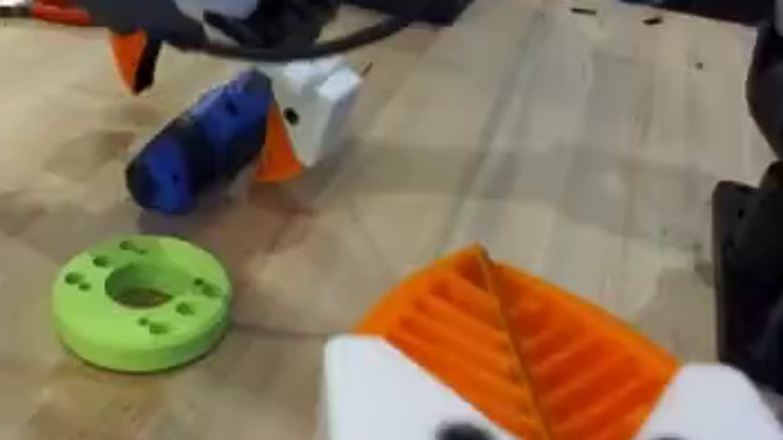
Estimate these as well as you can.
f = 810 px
What's the green disc @ (146,287)'s width, in centimeters? Round it. Return JSON.
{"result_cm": 9}
Could you estimate how far the green disc @ (146,287) is from the camera, in centimeters? Round it. Return JSON.
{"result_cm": 43}
